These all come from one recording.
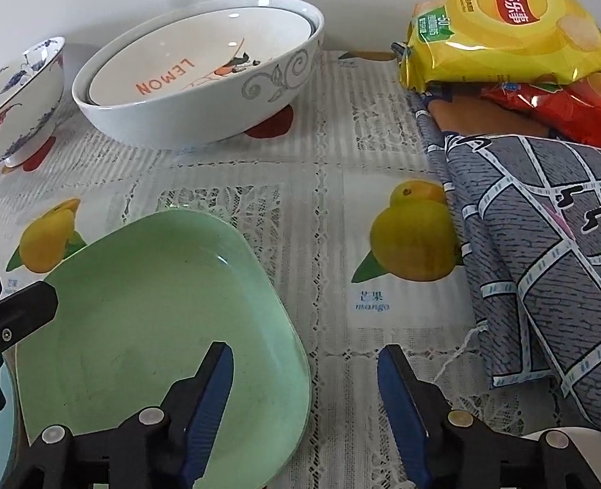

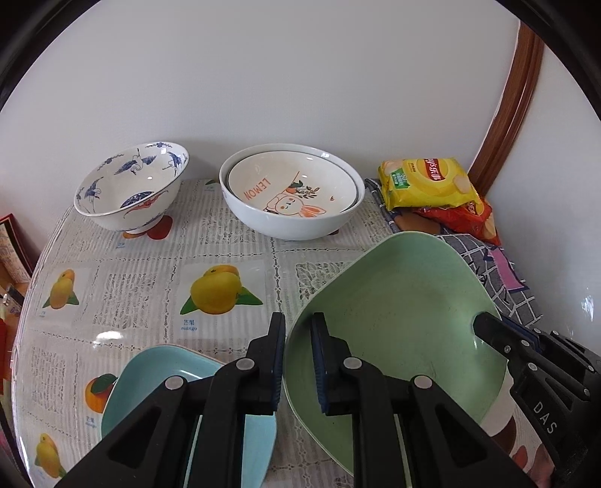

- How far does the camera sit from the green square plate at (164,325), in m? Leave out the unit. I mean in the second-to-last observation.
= 0.16
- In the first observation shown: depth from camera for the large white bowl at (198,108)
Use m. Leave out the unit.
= 0.18
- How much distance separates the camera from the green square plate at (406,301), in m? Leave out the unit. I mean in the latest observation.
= 0.15
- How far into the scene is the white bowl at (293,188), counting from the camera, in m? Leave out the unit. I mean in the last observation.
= 0.36
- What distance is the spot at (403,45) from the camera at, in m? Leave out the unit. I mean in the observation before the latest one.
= 0.28
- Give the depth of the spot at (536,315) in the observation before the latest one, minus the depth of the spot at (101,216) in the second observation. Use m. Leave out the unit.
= -0.08
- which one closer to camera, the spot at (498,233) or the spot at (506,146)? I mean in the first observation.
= spot at (498,233)
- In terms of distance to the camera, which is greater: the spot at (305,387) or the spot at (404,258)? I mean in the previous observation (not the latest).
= spot at (404,258)
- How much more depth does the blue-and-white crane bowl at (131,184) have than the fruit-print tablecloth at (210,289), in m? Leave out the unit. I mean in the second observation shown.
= 0.06
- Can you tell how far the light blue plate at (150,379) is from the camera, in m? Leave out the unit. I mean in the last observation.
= 0.16
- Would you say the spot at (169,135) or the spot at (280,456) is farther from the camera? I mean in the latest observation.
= spot at (169,135)
